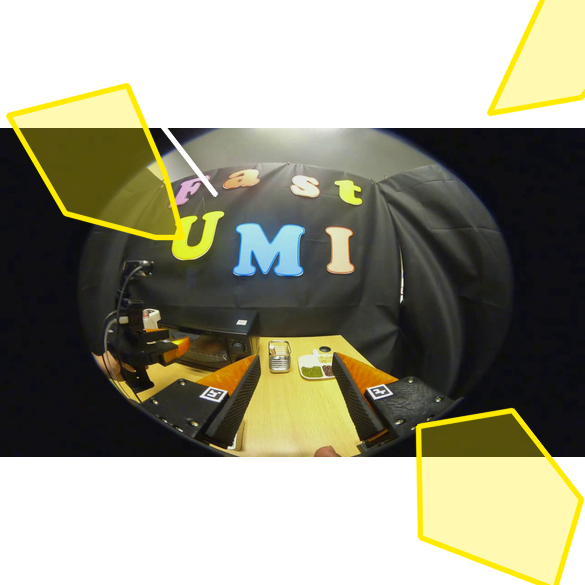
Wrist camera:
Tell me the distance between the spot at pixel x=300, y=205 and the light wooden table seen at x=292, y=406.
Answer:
Roughly 952 mm.
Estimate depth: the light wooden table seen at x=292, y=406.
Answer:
274 mm, roughly.
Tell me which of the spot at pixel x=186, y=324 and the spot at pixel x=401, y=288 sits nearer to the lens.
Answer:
Looks like the spot at pixel x=186, y=324.
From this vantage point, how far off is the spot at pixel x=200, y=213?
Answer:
Close to 580 mm.
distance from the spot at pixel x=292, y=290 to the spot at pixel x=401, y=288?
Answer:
Estimated: 661 mm.
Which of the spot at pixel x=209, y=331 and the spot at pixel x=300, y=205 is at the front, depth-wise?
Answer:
The spot at pixel x=209, y=331 is closer.
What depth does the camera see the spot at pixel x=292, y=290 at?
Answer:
Depth: 705 mm.
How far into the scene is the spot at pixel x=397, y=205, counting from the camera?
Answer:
It's about 605 mm away.
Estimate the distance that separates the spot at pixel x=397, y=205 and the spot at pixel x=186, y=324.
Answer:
It comes to 1309 mm.
